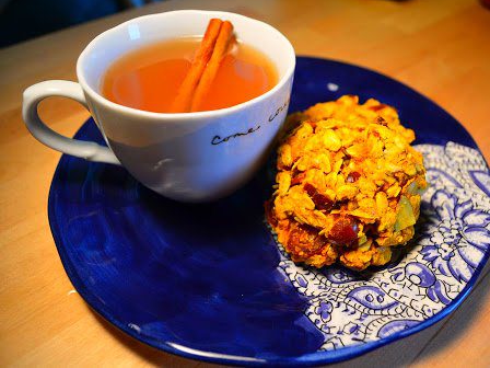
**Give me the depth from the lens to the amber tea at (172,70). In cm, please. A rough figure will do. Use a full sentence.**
Relative to the camera, the amber tea at (172,70) sits at a depth of 32 centimetres.

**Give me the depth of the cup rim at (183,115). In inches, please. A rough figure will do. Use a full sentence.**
The distance from the camera to the cup rim at (183,115) is 10 inches.

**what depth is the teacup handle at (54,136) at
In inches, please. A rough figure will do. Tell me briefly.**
The depth of the teacup handle at (54,136) is 12 inches.

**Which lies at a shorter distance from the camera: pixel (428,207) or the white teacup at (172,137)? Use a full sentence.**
Of pixel (428,207) and the white teacup at (172,137), the lower depth value goes to the white teacup at (172,137).

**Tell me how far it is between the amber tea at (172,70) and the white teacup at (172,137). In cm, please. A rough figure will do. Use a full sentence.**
The actual distance between the amber tea at (172,70) and the white teacup at (172,137) is close to 7 centimetres.

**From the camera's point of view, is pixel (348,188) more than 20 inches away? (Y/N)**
N

